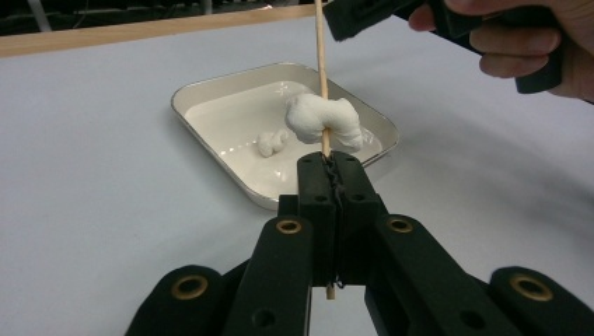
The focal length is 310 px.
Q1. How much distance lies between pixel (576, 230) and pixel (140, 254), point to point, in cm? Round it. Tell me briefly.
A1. Roughly 31 cm in a straight line.

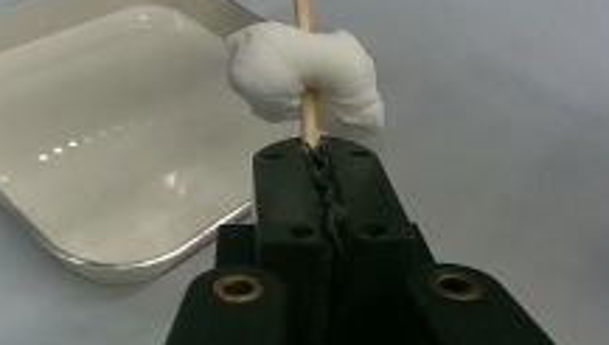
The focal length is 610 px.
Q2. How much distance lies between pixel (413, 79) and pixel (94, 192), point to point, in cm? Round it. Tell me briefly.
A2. Roughly 17 cm in a straight line.

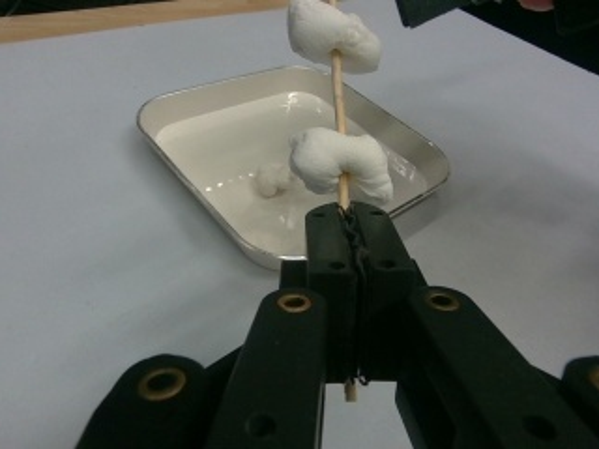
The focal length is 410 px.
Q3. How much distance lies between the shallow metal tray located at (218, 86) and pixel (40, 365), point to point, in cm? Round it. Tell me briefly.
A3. Roughly 19 cm in a straight line.

